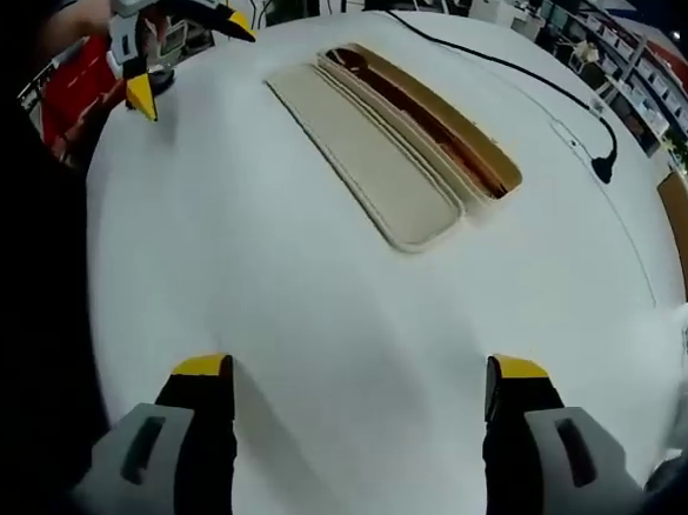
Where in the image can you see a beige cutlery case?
(434,116)

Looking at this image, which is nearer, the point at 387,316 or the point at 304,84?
the point at 387,316

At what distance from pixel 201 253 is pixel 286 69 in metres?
0.227

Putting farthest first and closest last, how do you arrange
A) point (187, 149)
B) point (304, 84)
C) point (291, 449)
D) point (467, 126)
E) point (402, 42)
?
point (402, 42) → point (304, 84) → point (187, 149) → point (467, 126) → point (291, 449)

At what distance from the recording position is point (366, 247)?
14.3 centimetres

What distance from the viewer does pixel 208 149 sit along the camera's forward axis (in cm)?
17.6

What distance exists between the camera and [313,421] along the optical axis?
0.109m

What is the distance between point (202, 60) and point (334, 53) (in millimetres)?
258

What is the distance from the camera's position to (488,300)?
130mm

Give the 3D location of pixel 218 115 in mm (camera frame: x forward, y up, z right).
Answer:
(193, 138, -126)

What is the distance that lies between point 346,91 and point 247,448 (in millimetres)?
284

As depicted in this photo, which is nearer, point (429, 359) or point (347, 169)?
point (429, 359)

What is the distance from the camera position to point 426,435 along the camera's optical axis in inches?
4.12

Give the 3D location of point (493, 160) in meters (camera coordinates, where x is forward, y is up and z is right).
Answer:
(0.147, 0.070, 0.108)

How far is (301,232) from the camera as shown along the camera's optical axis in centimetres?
14.7

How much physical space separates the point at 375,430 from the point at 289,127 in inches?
8.62

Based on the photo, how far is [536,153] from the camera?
0.177m

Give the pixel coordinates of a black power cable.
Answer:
(603, 168)

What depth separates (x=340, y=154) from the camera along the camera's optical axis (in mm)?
167
